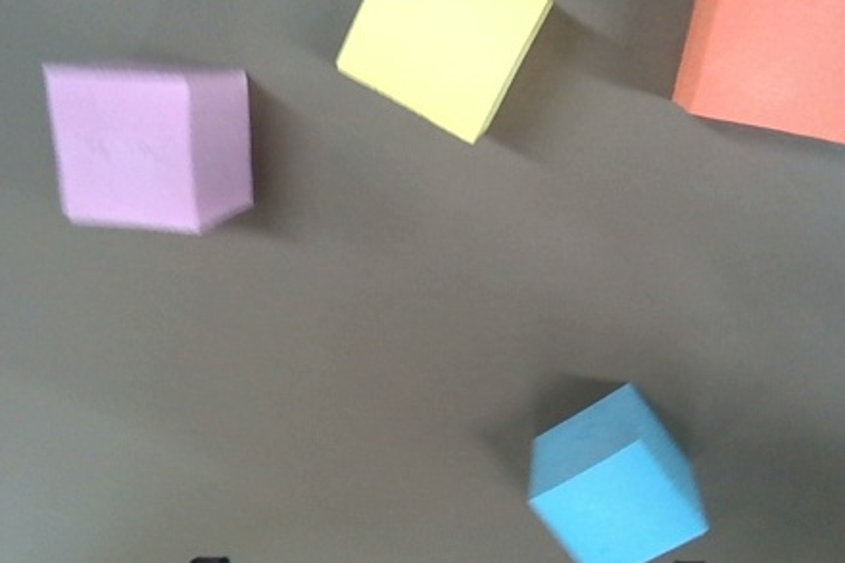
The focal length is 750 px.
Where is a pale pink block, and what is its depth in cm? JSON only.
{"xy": [146, 146], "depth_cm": 30.4}
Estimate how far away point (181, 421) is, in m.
0.423
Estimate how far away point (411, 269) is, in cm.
37.7
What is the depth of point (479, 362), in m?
0.393
